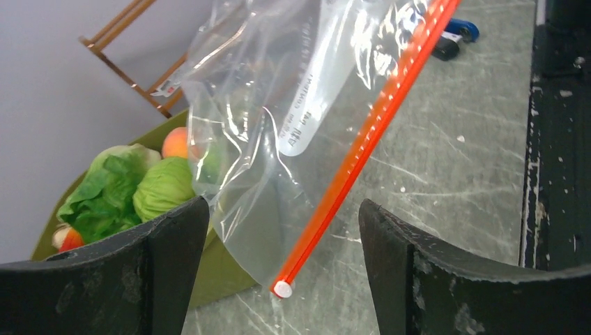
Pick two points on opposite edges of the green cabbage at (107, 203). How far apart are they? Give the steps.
True size ≈ 15.3 cm
Opposite edges: (83, 238), (147, 148)
Size in pixels = sqrt((147 - 83)^2 + (238 - 148)^2) = 110 px
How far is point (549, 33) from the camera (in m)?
0.427
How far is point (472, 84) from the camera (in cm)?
45.3
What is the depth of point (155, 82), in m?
0.703
